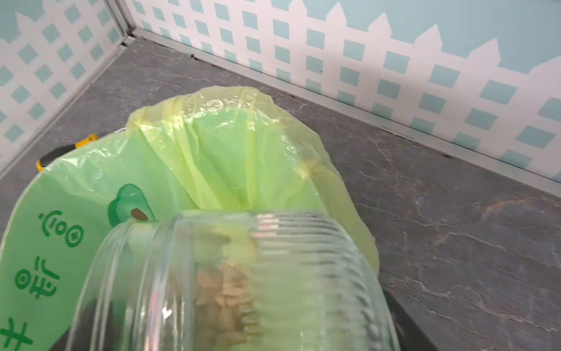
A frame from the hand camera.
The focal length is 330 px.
distance from camera to point (171, 92)?
Around 23.7 inches
In terms of depth, which comes first from the camera: point (463, 308) or point (467, 181)?
Point (463, 308)
How far is point (109, 162) from point (463, 308)?
Around 16.0 inches
Range to point (303, 200)?
Around 8.9 inches
